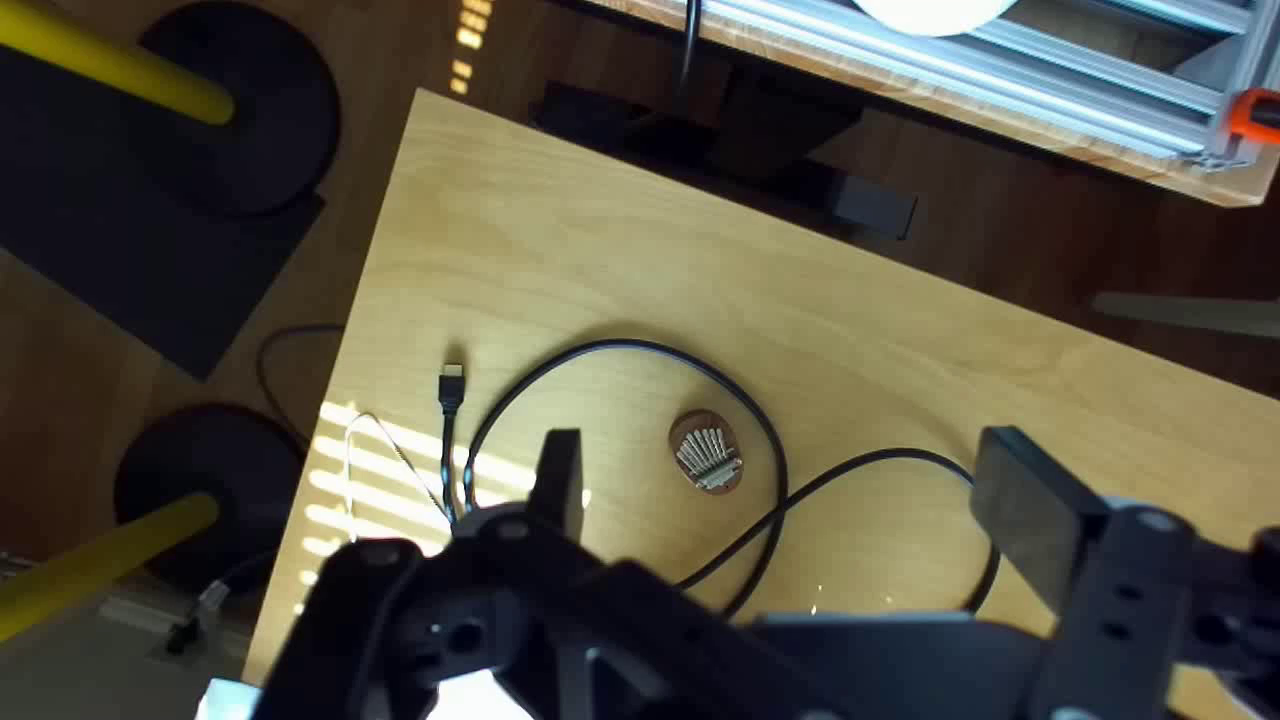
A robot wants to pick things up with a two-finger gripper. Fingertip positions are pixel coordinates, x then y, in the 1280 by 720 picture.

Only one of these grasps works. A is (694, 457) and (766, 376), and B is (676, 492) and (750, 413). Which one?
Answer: B

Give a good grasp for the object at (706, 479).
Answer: [[676, 477], [745, 424]]

